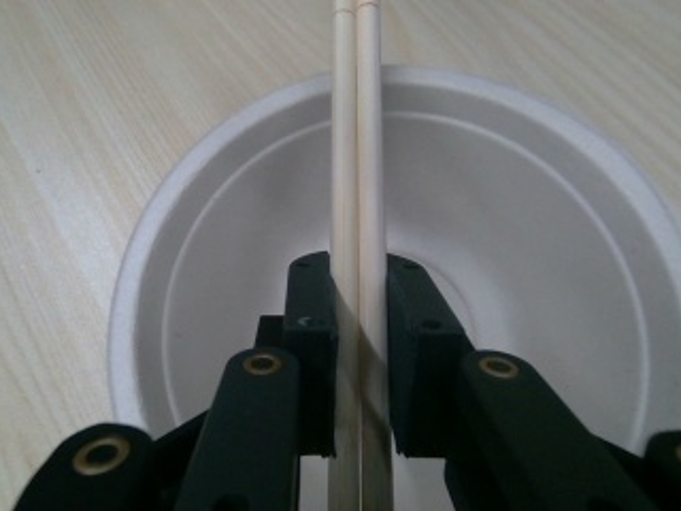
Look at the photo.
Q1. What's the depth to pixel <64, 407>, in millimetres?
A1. Approximately 136 millimetres

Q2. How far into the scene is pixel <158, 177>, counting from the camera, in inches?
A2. Approximately 6.3 inches

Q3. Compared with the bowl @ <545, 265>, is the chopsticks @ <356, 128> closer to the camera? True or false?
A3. True

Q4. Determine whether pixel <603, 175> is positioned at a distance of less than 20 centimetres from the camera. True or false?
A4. True

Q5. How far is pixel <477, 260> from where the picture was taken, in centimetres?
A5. Approximately 15.0 centimetres

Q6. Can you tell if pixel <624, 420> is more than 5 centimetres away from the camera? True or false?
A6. True

